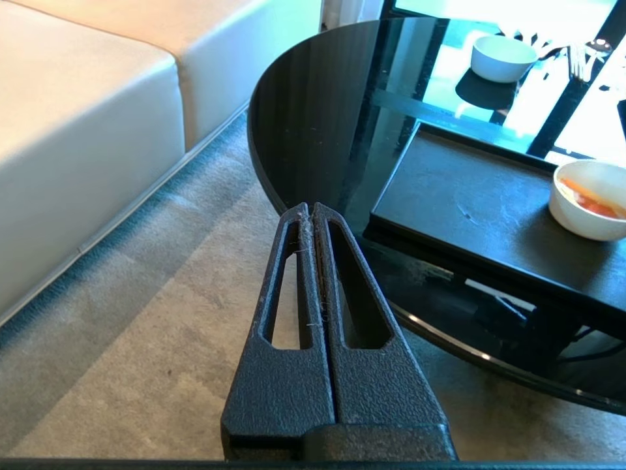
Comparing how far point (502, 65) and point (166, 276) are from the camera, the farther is point (166, 276).
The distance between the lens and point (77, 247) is 82.4 cm.
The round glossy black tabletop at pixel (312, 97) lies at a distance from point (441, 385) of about 61.0 cm.
